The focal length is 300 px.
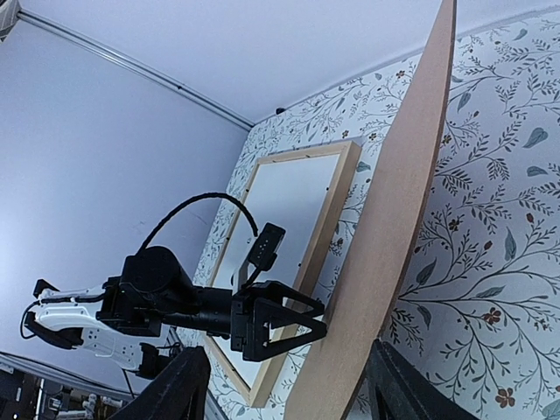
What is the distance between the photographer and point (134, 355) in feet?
1.935

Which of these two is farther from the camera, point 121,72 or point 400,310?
point 121,72

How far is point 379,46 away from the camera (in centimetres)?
47.3

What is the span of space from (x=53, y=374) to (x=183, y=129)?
918 mm

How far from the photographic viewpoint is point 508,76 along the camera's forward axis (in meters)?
0.265

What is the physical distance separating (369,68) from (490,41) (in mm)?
257

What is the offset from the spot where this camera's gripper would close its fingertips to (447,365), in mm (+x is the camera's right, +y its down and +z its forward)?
(154, 94, 129)

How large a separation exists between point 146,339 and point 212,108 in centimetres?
78.7

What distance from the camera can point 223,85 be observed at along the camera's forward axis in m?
0.809

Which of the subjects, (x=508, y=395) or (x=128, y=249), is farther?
(x=128, y=249)

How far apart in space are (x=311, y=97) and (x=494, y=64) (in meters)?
0.490

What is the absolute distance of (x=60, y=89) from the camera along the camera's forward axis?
2.272 feet

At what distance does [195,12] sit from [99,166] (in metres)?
0.524

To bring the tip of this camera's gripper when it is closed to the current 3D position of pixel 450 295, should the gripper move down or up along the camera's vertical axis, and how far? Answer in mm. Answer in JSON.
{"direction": "down", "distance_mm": 33}

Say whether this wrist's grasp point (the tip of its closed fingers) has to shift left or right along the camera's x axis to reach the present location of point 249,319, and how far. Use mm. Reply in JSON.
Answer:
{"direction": "left", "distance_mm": 33}

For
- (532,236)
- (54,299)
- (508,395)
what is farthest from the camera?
(54,299)

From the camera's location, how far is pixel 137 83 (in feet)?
2.698

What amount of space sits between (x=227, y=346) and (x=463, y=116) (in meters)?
0.550

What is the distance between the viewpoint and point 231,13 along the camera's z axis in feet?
1.684

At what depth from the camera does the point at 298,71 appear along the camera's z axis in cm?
64.0

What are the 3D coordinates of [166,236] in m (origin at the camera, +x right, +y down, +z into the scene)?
(-0.357, 0.088, 0.881)

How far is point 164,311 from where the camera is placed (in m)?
0.299

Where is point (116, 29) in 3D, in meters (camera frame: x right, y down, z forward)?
(-0.462, -0.502, 0.644)

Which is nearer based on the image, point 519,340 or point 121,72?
point 519,340

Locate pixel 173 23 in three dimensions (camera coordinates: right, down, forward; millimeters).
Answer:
(-255, -439, 582)

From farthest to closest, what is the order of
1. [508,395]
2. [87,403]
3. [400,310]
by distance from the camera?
[87,403]
[400,310]
[508,395]

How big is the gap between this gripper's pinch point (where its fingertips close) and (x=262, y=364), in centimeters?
36.8
